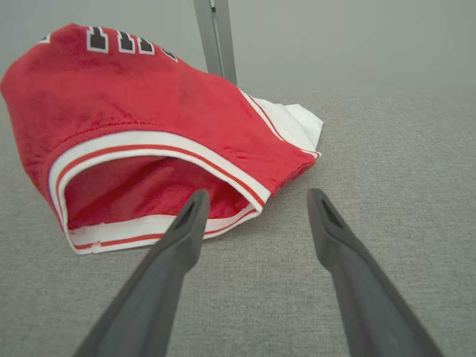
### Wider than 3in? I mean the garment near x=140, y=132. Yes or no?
Yes.

